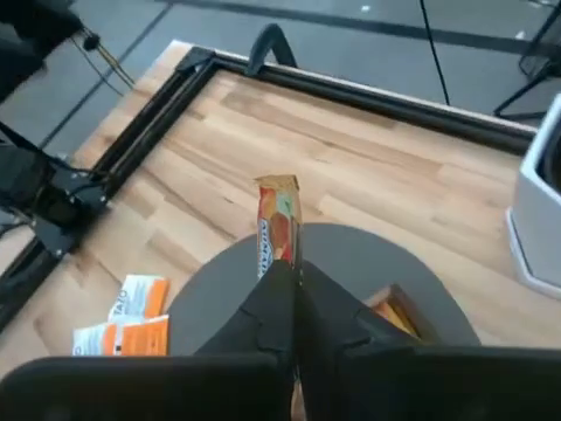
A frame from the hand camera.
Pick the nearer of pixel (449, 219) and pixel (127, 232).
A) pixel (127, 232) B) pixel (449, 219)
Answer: B
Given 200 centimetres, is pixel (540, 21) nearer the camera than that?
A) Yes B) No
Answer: A
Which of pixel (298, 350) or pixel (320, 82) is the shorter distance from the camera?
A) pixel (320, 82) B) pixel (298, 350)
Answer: B
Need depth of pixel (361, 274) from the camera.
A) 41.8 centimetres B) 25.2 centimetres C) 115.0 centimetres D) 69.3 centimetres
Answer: A
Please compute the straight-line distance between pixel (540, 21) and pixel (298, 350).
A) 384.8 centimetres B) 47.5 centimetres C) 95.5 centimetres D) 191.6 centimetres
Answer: D
